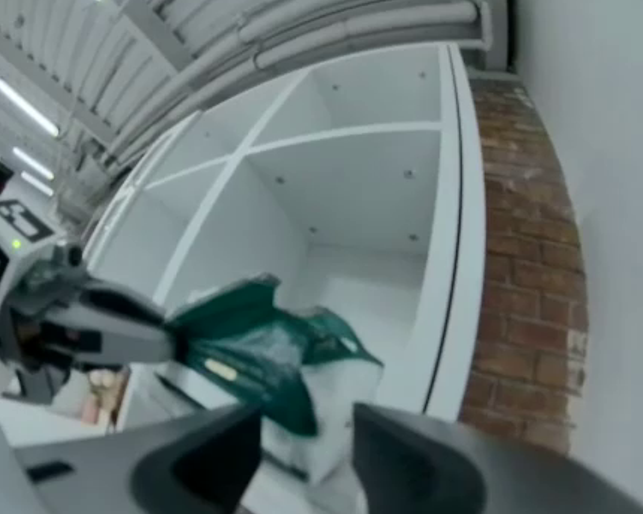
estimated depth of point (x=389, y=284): 15 inches
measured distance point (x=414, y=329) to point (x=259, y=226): 12 inches
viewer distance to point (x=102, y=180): 102 inches
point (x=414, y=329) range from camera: 5 inches
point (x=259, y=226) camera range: 14 inches
